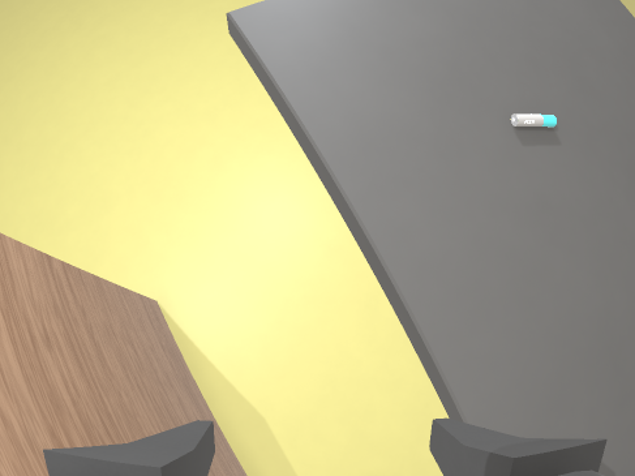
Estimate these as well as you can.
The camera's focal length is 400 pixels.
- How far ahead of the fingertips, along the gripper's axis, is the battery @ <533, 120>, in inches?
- Close to 6.0 in.
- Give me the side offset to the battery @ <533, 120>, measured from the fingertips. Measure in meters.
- Around 0.181 m right.
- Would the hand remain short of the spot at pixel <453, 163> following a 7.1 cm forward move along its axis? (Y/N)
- Y.
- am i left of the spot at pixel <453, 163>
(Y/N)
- Y.
